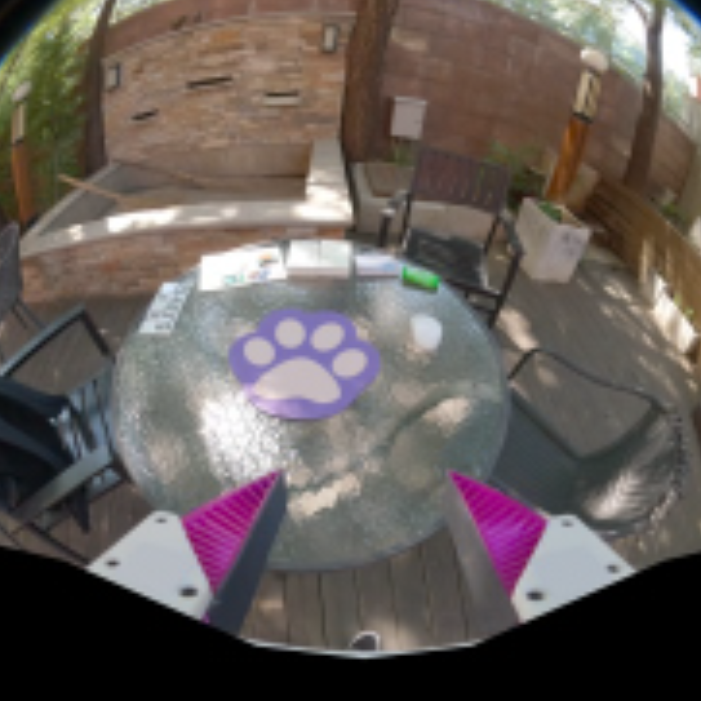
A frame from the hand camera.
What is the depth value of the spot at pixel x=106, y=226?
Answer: 59.2 inches.
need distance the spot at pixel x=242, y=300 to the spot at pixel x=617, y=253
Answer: 163.7 inches.
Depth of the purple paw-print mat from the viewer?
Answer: 24.1 inches.
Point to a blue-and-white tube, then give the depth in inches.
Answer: This photo doesn't show any blue-and-white tube.
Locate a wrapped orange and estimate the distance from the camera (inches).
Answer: I don't see a wrapped orange.
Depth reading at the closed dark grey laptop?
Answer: I don't see a closed dark grey laptop.
